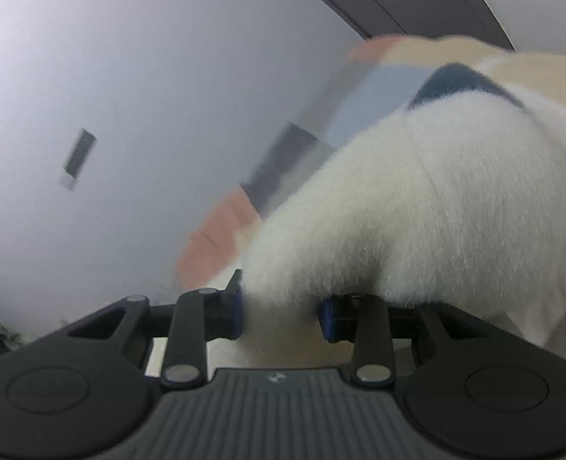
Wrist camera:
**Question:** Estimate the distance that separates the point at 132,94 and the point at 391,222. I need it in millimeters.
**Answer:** 1493 millimeters.

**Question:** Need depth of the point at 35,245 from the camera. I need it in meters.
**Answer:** 1.482 meters.

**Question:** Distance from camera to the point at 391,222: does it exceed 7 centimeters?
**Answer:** Yes.

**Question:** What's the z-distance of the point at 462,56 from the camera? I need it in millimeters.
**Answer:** 289 millimeters.

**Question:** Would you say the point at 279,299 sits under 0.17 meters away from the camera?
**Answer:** Yes.

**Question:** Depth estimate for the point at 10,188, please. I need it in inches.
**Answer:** 51.2 inches.

